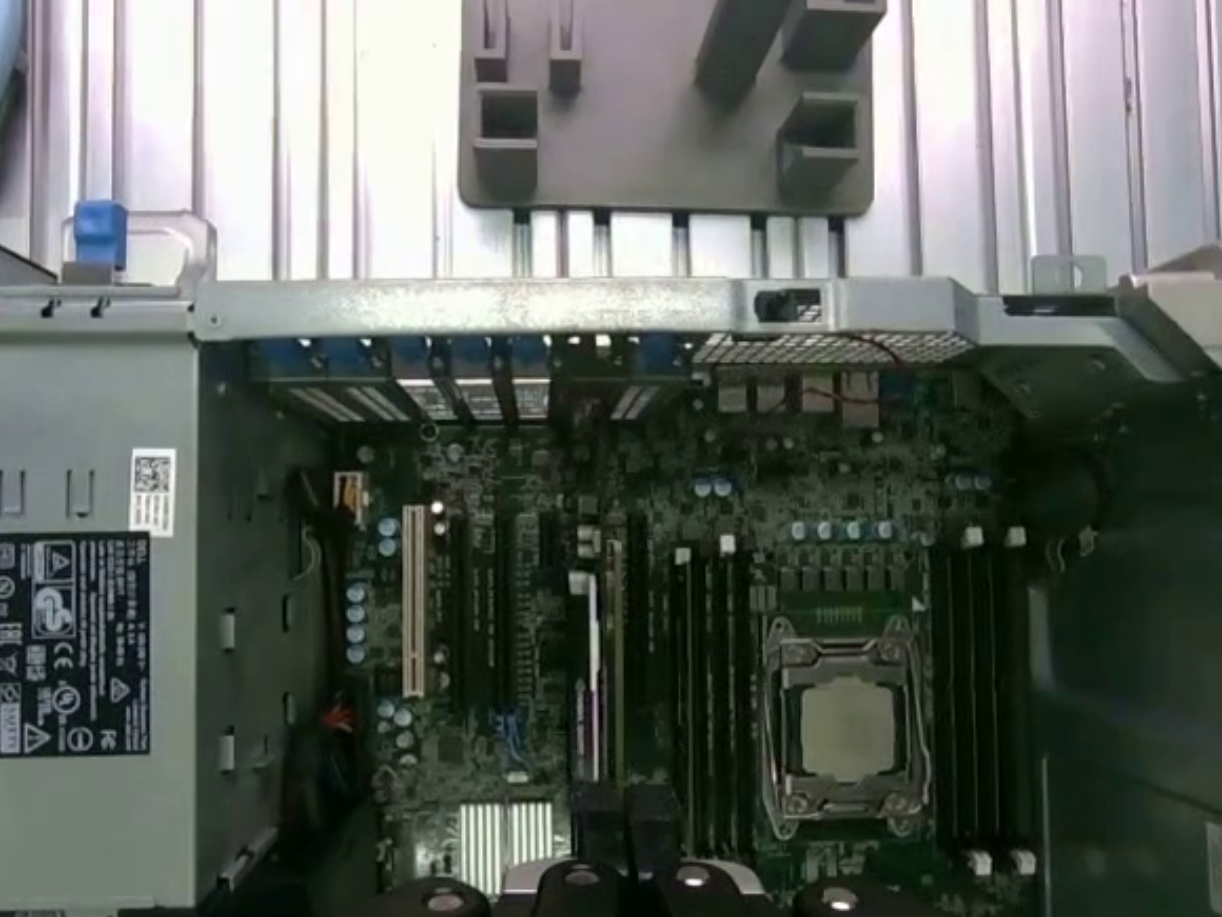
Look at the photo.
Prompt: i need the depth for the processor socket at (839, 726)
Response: 38 centimeters, roughly.

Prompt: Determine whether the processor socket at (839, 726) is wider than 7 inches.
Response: No.

